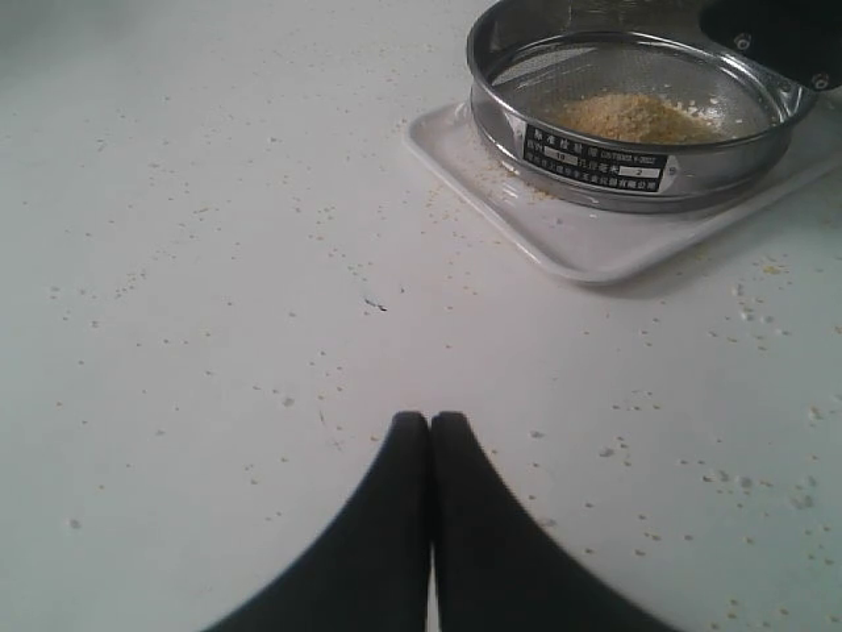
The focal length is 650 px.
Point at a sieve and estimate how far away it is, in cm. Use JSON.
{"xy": [542, 55], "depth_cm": 46.2}
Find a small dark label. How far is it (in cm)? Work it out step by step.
Pixel: (603, 167)
Endpoints: (523, 147), (664, 177)
Size in the image = √((664 - 523)² + (177 - 147)²) = 144 px
Real size ≈ 7.5 cm
Distance = focal length × real size / size in the image = 650 × 7.5 / 144 = 33.9 cm
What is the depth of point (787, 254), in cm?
33.7
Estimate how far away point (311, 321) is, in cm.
31.2
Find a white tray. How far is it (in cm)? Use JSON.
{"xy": [583, 244], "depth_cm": 34.5}
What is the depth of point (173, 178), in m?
0.405
